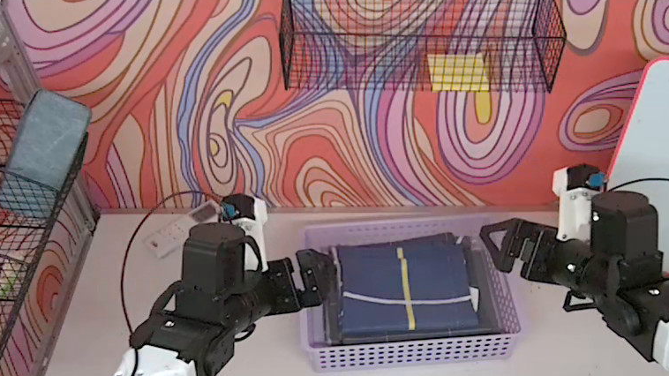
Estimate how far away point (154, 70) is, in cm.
104.0
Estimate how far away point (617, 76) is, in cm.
106.3
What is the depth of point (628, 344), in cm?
65.5
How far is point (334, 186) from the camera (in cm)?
122.7
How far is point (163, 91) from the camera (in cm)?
107.3
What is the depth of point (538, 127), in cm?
114.1
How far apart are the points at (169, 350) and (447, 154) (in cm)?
73.5
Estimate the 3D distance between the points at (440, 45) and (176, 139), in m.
0.486
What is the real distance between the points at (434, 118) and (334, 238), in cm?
27.3
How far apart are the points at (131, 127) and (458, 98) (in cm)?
56.6
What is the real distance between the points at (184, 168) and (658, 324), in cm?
88.3
